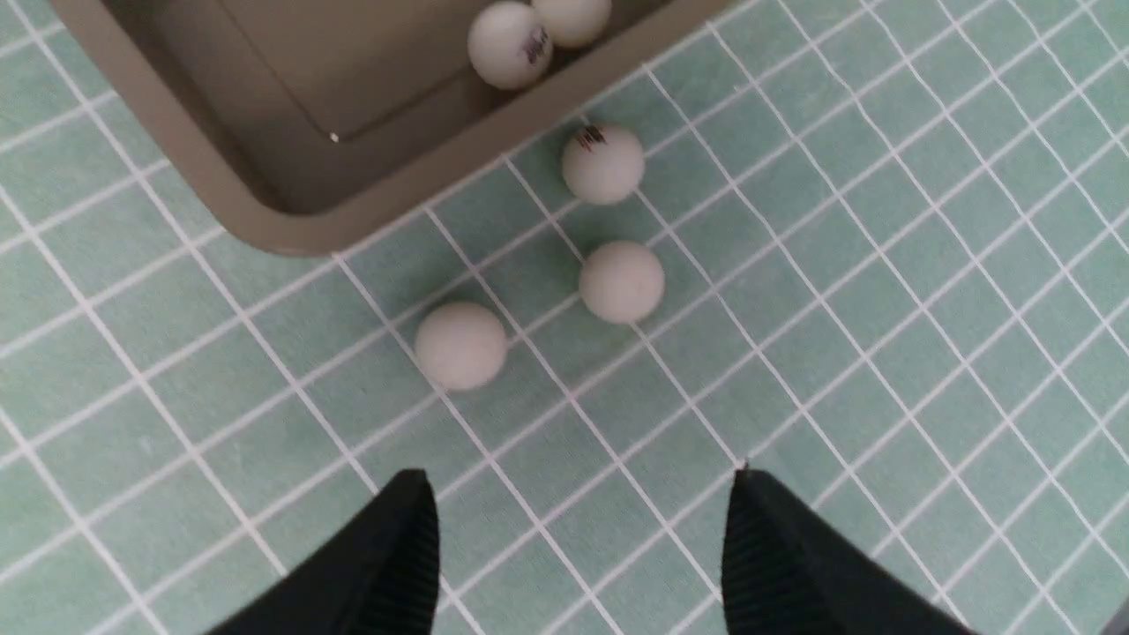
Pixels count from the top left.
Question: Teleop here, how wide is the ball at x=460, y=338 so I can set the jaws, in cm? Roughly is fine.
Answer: 4 centimeters

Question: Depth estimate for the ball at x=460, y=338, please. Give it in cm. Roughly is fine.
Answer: 33 centimeters

